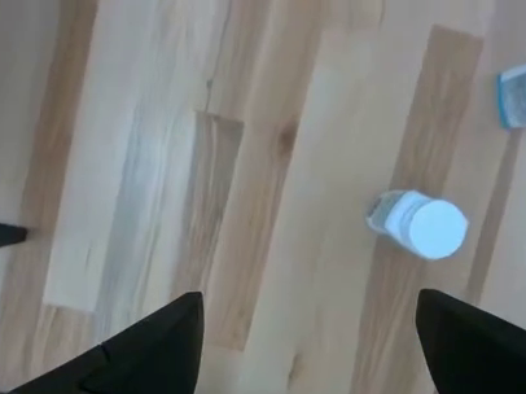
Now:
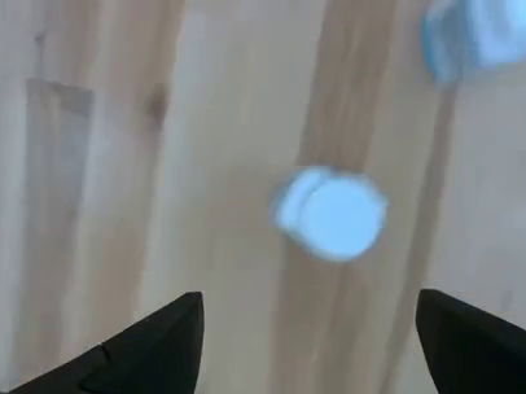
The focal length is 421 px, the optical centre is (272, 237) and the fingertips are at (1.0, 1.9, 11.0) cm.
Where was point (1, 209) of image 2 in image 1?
[168, 208]
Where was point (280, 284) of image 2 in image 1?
[369, 278]
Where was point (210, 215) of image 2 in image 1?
[321, 220]
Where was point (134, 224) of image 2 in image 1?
[263, 226]
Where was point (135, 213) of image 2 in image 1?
[264, 217]
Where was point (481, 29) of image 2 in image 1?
out of view
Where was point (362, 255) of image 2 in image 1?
[438, 262]
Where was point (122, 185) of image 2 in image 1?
[257, 195]
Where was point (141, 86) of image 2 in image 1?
[278, 121]
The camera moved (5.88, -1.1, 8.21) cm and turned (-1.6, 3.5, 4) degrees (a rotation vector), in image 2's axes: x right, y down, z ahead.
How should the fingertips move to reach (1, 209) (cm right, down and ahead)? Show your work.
In image 1: (168, 208)
Lens distortion: small
With the camera's turn undone = (168, 208) rotated by (1.6, -3.5, -4) degrees = (138, 204)
Parallax in x = 138 - 1 = 137 px
Pixels from centre = 138 - 272 = -134 px
Depth = (focal length * move right - pixels from centre * move ahead) / parallax = (421 * 5.88 - (-134) * 8.21) / 137 = (2475.48 - (-1100.14)) / 137 = 3575.62 / 137 = 26.1 cm
Right of the camera ≈ -17.0 cm
Down from the camera ≈ -1.8 cm
Offset = (right, down, depth) - fingertips = (-17.0, -1.8, 26.1) - (1.0, 1.9, 11.0) = (-18.0, -3.7, 15.1) cm
Is that point where the fingertips would close? no
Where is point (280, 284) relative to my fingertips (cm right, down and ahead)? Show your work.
In image 1: (369, 278)
Lens distortion: small
With the camera's turn undone = (369, 278) rotated by (1.6, -3.5, -4) degrees = (344, 260)
Parallax in x = 344 - 280 = 64 px
Pixels from centre = 344 - 272 = 72 px
Depth = (focal length * move right - pixels from centre * move ahead) / parallax = (421 * 5.88 - 72 * 8.21) / 64 = (2475.48 - 591.12) / 64 = 1884.36 / 64 = 29.4 cm
Right of the camera = (x - centre x) * depth / focal length = (280 - 272) * 29.4 / 421 = 0.6 cm
Down from the camera = (y - centre y) * depth / focal length = (284 - 237) * 29.4 / 421 = 3.3 cm
Offset = (right, down, depth) - fingertips = (0.6, 3.3, 29.4) - (1.0, 1.9, 11.0) = (-0.4, 1.4, 18.4) cm
Is that point where the fingertips would close? no
